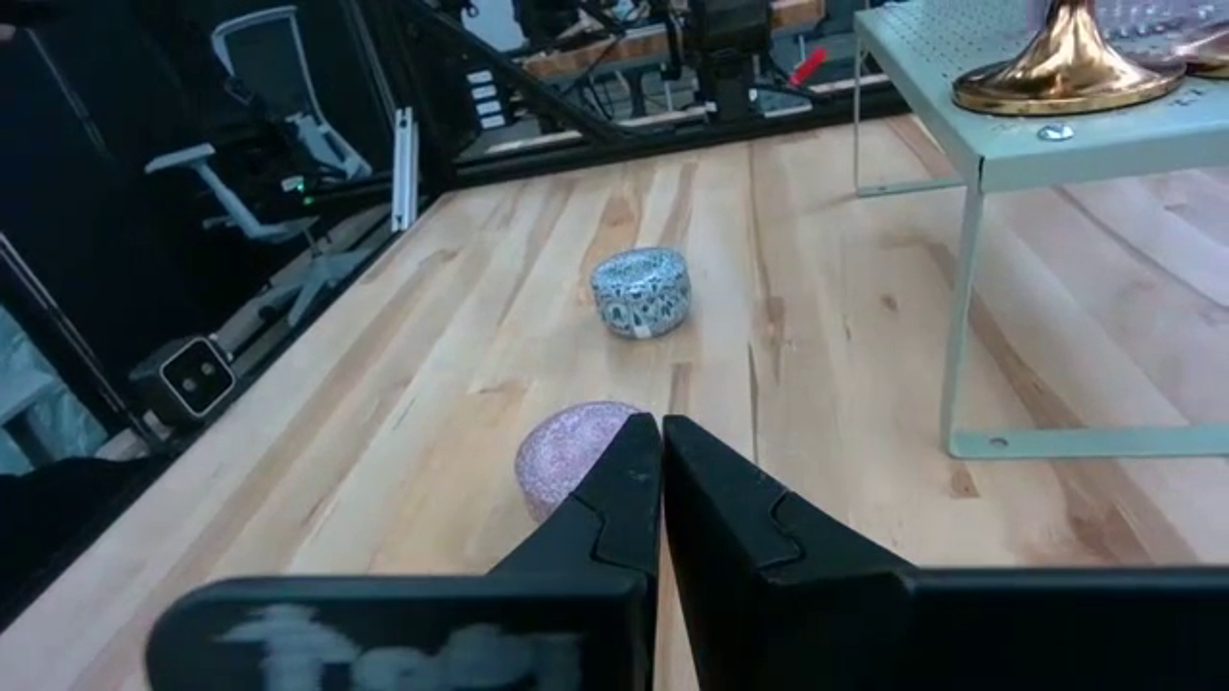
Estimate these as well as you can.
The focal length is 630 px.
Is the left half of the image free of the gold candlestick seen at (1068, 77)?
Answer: yes
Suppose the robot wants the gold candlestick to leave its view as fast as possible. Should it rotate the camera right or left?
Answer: left
